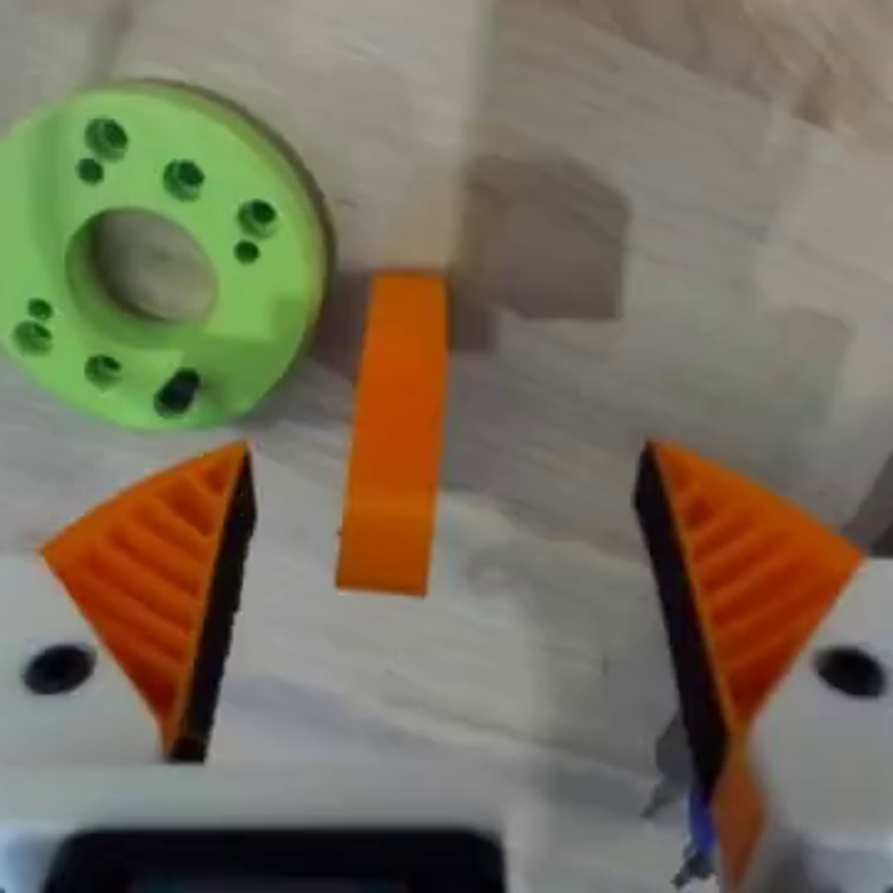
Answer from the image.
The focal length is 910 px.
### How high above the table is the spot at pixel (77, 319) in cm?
approximately 2.1 cm

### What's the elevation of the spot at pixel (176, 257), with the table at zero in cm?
approximately 0.0 cm

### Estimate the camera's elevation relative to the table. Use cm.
approximately 23.6 cm

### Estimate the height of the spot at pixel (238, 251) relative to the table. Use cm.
approximately 1.8 cm

